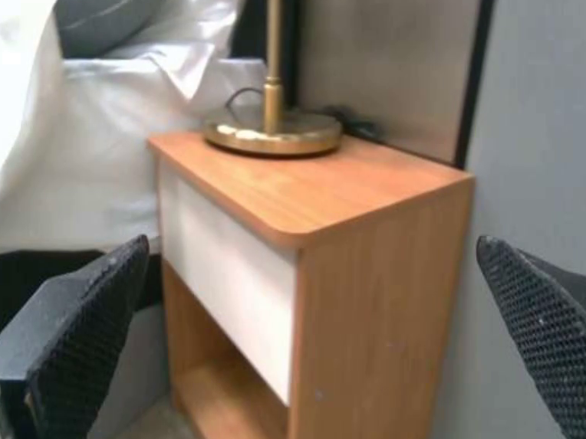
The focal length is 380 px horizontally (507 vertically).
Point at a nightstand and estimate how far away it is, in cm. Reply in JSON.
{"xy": [340, 273], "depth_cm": 41.8}
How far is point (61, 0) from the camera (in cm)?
58.4
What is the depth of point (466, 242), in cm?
60.6
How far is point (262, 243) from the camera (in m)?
0.444
